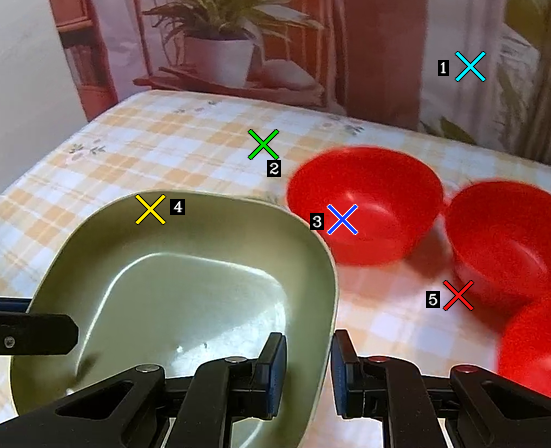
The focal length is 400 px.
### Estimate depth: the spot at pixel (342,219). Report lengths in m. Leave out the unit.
0.335

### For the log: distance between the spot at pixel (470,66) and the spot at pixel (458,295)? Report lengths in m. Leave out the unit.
0.315

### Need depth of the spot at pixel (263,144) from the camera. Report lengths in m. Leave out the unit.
0.453

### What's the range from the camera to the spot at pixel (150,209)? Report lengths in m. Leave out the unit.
0.198

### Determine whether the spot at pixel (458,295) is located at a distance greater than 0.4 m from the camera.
no

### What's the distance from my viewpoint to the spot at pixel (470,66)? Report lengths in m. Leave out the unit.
0.432

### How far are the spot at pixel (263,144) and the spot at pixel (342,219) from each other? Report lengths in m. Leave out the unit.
0.162

